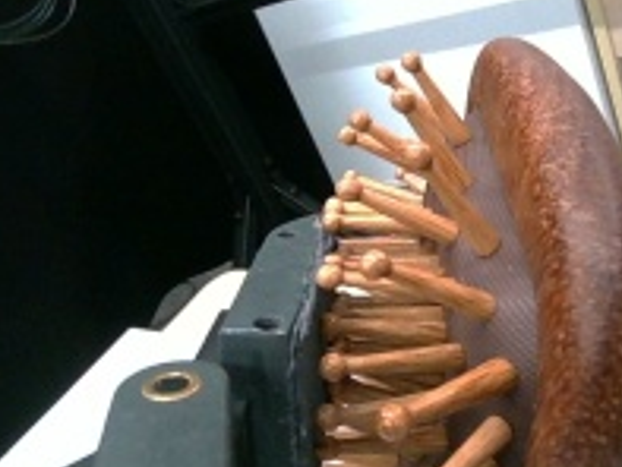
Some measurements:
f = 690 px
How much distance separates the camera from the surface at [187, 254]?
roughly 1.61 m

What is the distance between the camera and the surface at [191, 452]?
roughly 0.07 m

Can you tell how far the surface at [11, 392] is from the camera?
roughly 1.37 m

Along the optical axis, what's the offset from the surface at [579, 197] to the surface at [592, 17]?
roughly 1.13 m

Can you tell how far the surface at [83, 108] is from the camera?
roughly 1.43 m

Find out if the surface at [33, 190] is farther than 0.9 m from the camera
yes

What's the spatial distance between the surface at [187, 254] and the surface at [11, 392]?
roughly 0.45 m

